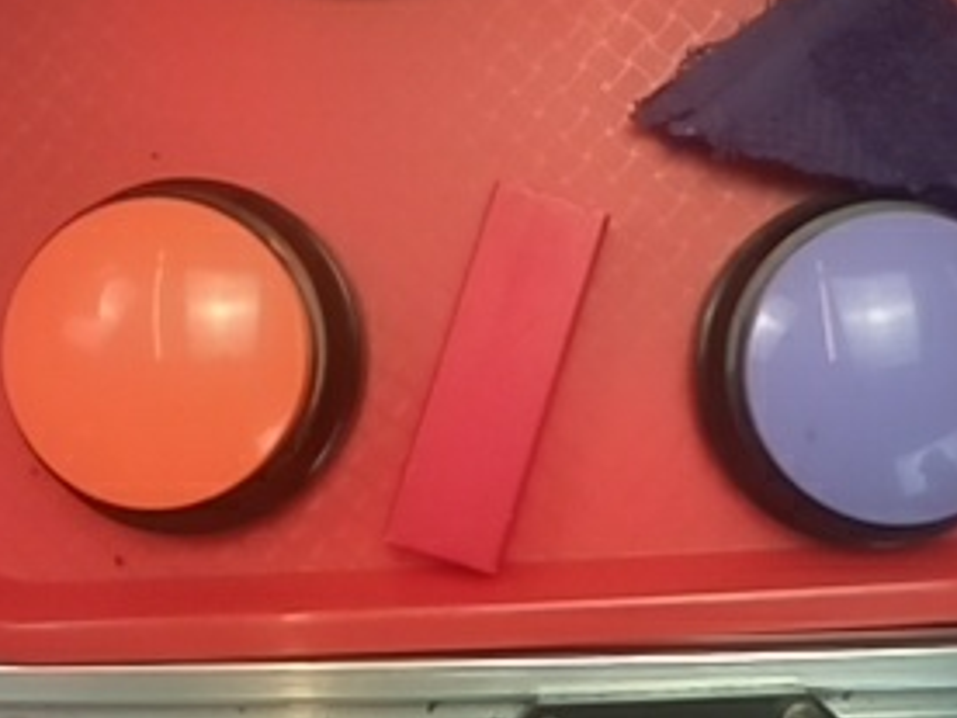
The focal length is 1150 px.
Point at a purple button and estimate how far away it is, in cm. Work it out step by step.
Position in the image: (896, 359)
Endpoints: (878, 202), (878, 542)
Size in the image = 542 - 202 = 340 px
True size ≈ 7.9 cm
Depth = focal length · true size / size in the image = 1150 · 7.9 / 340 = 26.7 cm
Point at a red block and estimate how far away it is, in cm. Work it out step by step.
Position in the image: (497, 376)
Endpoints: (437, 560), (551, 200)
Size in the image = √((551 - 437)² + (560 - 200)²) = 378 px
True size ≈ 9.2 cm
Depth = focal length · true size / size in the image = 1150 · 9.2 / 378 = 28.0 cm
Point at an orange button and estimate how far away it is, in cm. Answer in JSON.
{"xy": [164, 352], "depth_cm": 25.8}
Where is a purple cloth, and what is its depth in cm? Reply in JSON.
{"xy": [896, 105], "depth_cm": 28.0}
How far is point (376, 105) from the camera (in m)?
0.292
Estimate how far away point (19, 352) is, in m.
0.259
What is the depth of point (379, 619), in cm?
27.7
